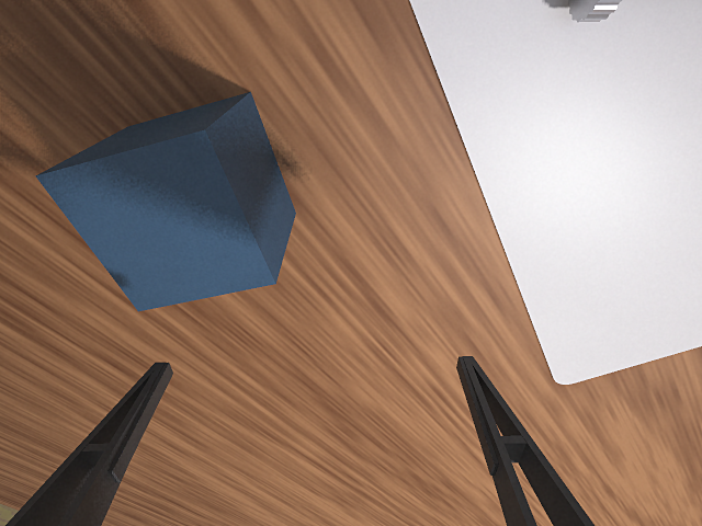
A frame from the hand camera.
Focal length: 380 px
Depth of point [313, 114] from the viewer?
127 mm.
I want to know how far point [125, 297] is from the camera.
174 mm.
What distance is the cube seen at [181, 204] from the camera at?
96 mm.
Using depth, how far is point [190, 272] from the cube seen at [181, 204]?
22 mm.
Of the two, point [701, 256] and point [701, 419], which is closest to the camera?
Point [701, 256].
How much depth separates point [190, 272] from point [608, 499]?
171 mm.
Estimate how far from the lens point [445, 115] is.
127 mm.
